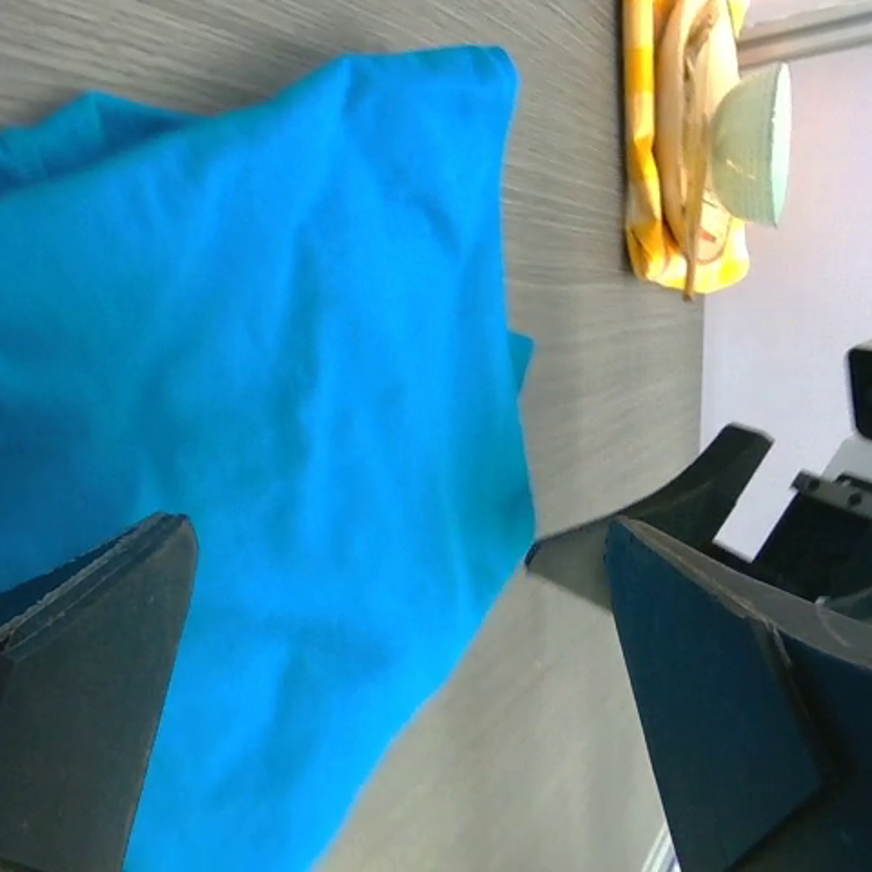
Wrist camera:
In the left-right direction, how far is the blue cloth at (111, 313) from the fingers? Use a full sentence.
The TCP must translate sideways to align with the blue cloth at (111, 313), by 60 mm left.
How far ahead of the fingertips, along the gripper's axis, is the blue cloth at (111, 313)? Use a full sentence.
The approach-axis offset between the TCP and the blue cloth at (111, 313) is 35 mm.
